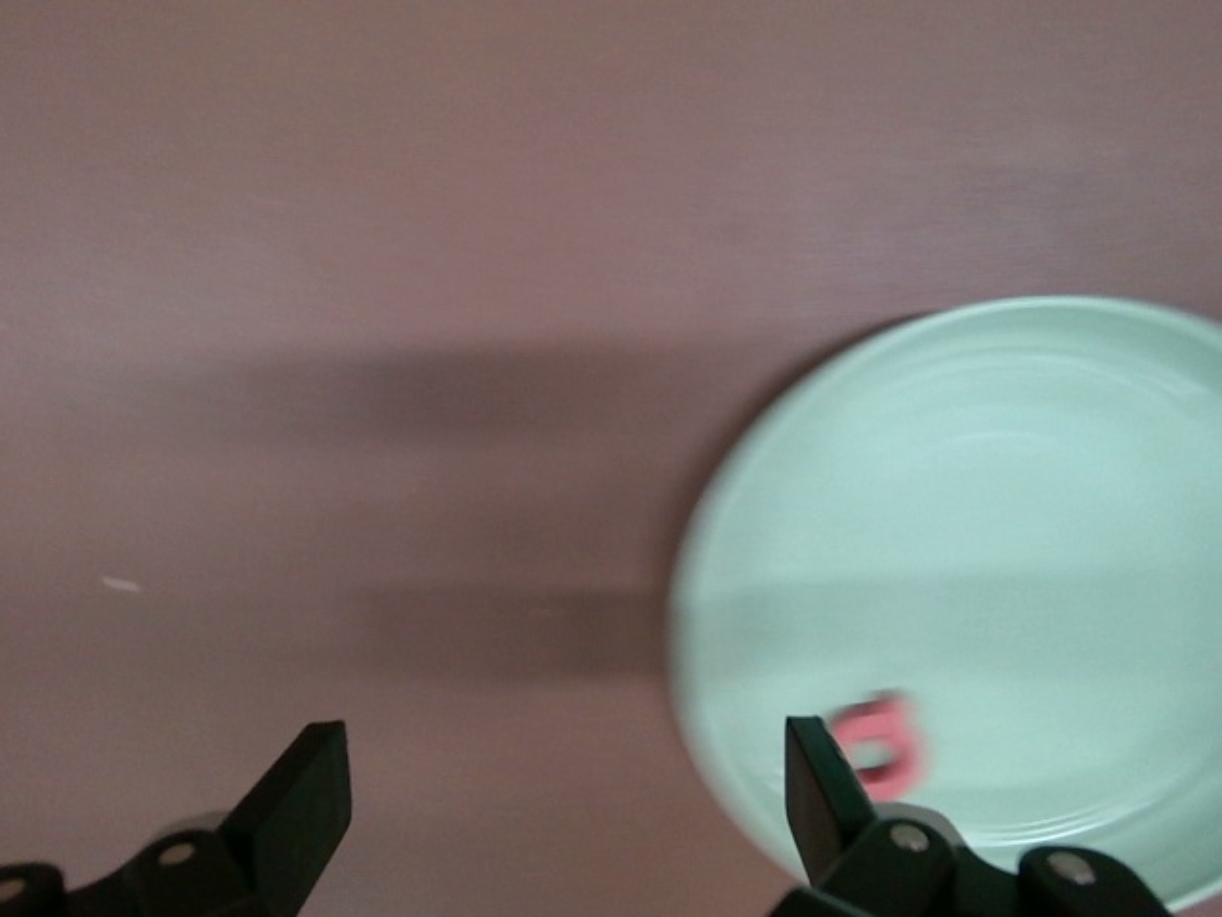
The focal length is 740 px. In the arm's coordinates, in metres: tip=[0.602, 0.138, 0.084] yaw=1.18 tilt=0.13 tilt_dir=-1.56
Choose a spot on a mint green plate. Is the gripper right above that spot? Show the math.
Mint green plate: pixel (969, 520)
Going straight down, the gripper lands at: (611, 595)
Offset right in the image ~ 0.113 m
Offset up in the image ~ 0.027 m
Image right, in the arm's axes = (cos(yaw), sin(yaw)) = (cos(1.18), sin(1.18)) = (0.381, 0.925)
Image up, in the arm's axes = (-sin(yaw), cos(yaw)) = (-0.925, 0.381)
Move = offset right * image right + offset up * image up = 0.113 * (0.381, 0.925) + 0.027 * (-0.925, 0.381) = (0.018, 0.115) m
New position = tip + move = (0.602, 0.138) + (0.018, 0.115) = (0.620, 0.253) m
Length of the move = sqrt(0.018**2 + 0.115**2) = 0.116 m
Lined up (within 0.02 m)? 0.116 >= 0.02, so no
